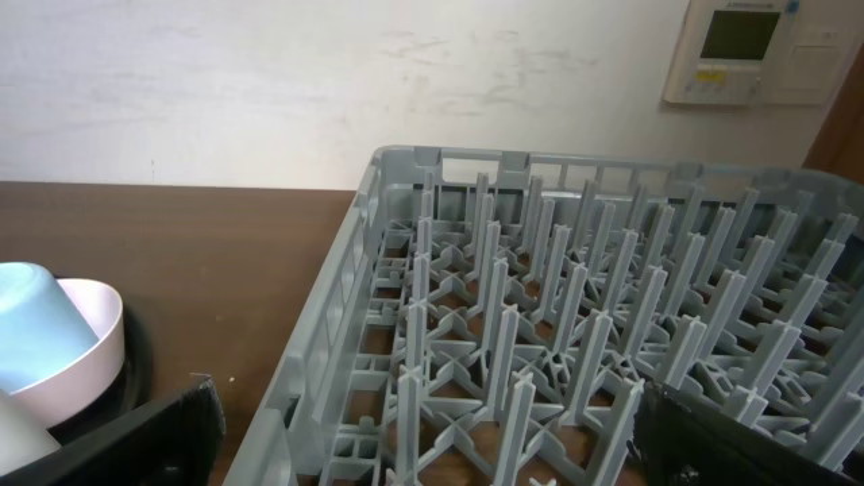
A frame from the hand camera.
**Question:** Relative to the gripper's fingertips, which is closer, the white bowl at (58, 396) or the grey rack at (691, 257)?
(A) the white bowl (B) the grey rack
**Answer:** (A)

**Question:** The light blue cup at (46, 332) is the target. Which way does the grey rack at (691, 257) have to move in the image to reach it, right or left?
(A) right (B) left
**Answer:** (B)

